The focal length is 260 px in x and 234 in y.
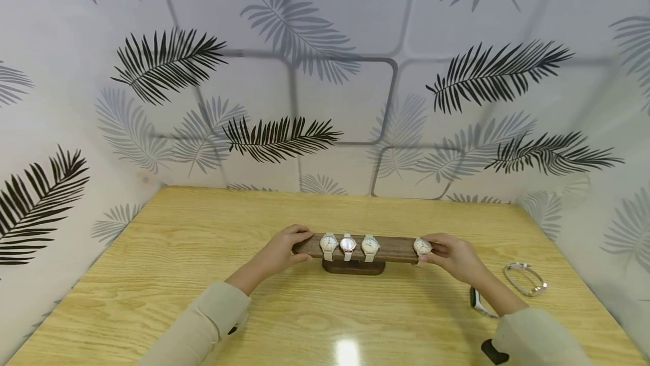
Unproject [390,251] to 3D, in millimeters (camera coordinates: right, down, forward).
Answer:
(125, 139, 490)

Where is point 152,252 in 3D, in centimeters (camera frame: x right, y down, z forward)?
(-36.5, 16.2, 55.8)

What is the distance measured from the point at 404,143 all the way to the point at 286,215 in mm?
340

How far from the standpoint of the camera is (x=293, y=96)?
526 millimetres

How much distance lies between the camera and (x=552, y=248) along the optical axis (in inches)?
23.30

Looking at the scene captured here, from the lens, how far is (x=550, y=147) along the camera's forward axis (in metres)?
0.558

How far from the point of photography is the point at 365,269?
1.718 feet

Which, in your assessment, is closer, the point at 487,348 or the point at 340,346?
the point at 487,348

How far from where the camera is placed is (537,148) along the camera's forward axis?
0.560 metres

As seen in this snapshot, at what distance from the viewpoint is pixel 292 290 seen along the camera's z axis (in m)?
0.502

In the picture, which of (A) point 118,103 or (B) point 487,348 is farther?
(A) point 118,103

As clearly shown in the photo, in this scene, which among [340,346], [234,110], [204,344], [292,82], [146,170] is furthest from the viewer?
[146,170]

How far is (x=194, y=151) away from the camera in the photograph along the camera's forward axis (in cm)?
64.2

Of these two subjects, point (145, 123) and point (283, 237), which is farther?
point (145, 123)

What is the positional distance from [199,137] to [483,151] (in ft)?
2.099

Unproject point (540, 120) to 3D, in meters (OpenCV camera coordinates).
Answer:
(0.425, -0.137, 0.513)

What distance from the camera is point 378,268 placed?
52.8 cm

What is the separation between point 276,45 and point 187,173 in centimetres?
44.0

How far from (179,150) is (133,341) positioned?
1.431 feet

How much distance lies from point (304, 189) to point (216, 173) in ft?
0.778

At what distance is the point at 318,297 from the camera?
0.493m

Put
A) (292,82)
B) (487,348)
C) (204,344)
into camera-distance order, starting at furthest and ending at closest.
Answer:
(292,82) > (487,348) > (204,344)

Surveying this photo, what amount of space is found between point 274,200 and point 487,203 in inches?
22.92
